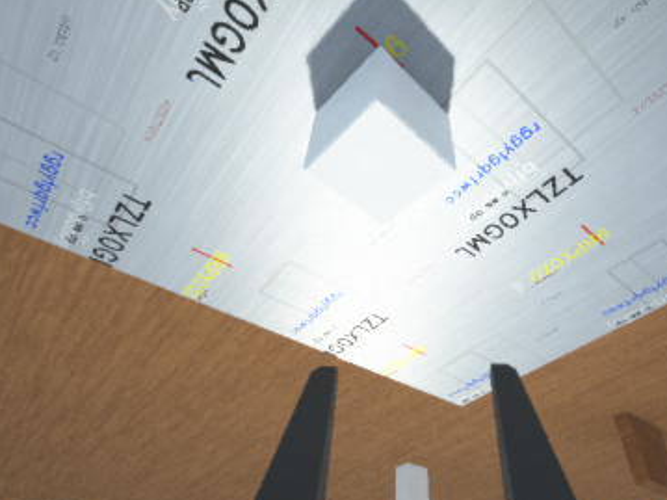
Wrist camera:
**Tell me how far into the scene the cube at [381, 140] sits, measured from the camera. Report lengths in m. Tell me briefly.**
In camera coordinates, the cube at [381, 140] has a depth of 0.174 meters.

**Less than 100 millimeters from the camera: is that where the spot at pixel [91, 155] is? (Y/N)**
N.

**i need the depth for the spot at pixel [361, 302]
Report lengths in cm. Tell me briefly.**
From where the picture was taken, the spot at pixel [361, 302] is about 31.2 centimeters away.

